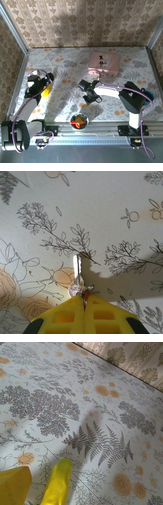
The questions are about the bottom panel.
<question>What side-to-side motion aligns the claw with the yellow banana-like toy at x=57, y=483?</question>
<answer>left: 45 millimetres</answer>
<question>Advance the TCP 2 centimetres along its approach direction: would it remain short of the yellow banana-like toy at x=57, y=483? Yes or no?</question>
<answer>yes</answer>
